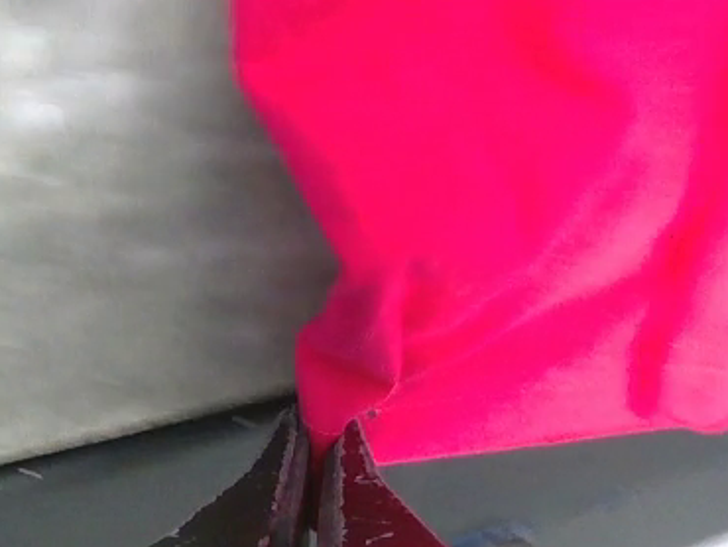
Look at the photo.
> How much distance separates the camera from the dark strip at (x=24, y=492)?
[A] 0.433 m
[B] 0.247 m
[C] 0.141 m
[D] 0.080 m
C
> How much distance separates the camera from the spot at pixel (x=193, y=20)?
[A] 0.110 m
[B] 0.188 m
A
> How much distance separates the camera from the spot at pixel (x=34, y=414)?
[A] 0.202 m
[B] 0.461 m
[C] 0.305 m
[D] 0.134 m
D
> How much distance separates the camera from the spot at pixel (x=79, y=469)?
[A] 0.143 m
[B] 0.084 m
A
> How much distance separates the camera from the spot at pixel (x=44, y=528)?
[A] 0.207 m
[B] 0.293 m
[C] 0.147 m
C
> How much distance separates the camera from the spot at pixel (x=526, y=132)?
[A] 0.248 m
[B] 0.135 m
B
